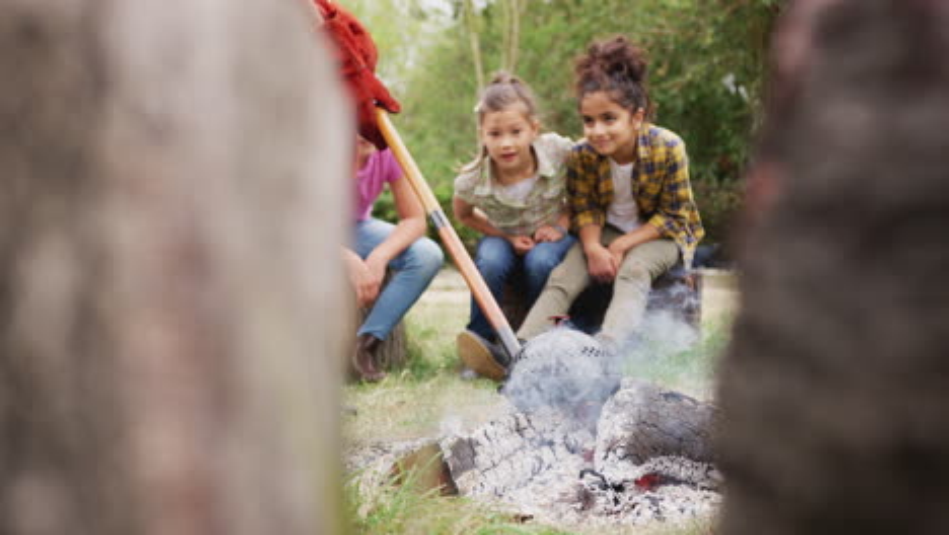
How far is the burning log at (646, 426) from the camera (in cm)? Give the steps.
Opposite edges: (597, 420), (712, 420)
Real span ≈ 37.3 cm
Span in the image = 712 - 597 = 115 px
Focal length ≈ 870 px
Depth = focal length × real span / span in the image = 870 × 37.3 / 115 = 282.2 cm
